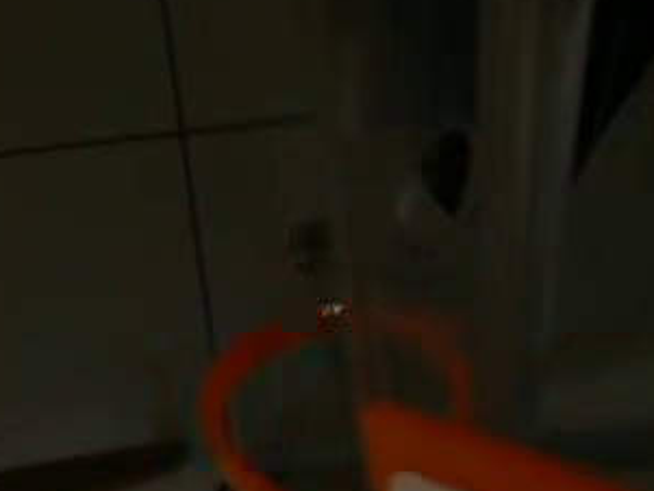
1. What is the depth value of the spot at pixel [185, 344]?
Around 70.3 cm
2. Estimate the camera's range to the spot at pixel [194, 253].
Around 69.5 cm
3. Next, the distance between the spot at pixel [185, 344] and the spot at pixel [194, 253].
Around 7.4 cm
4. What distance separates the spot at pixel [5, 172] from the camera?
Around 71.7 cm
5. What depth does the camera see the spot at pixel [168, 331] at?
Around 70.5 cm
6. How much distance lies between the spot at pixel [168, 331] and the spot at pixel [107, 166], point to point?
Around 13.8 cm
